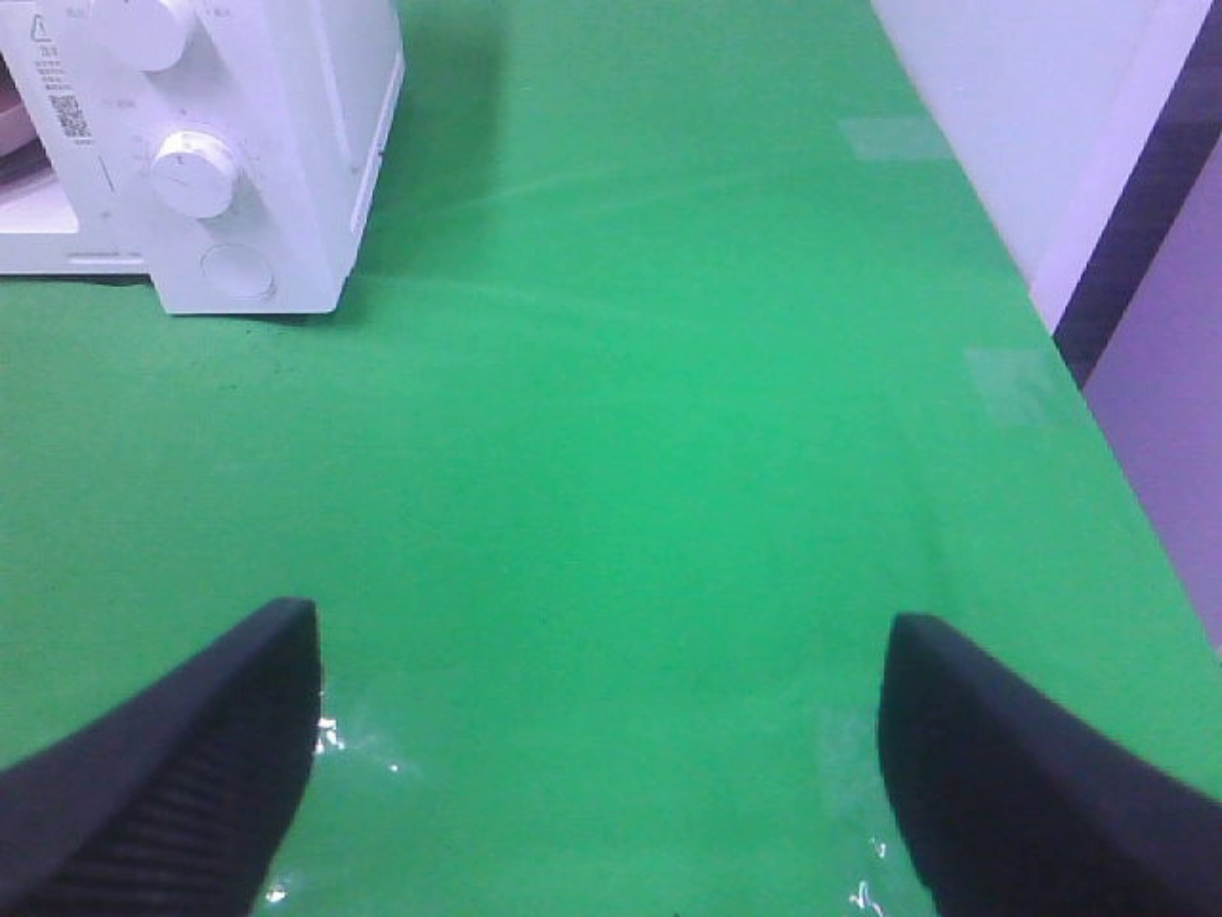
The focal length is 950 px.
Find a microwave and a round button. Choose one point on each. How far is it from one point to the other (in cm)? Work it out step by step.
Microwave: at (193, 144), depth ≈ 43.4 cm
Round button: at (146, 33), depth ≈ 38.9 cm
Offset across the image ≈ 3.2 cm
Depth offset = 43.4 − 38.9 = 4.5 cm
Distance = √(offset across the image² + depth offset²) = √(3.2² + 4.5²) = 5.5 cm
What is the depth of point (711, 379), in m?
0.508
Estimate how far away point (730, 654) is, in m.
0.395
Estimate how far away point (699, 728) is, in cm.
37.2
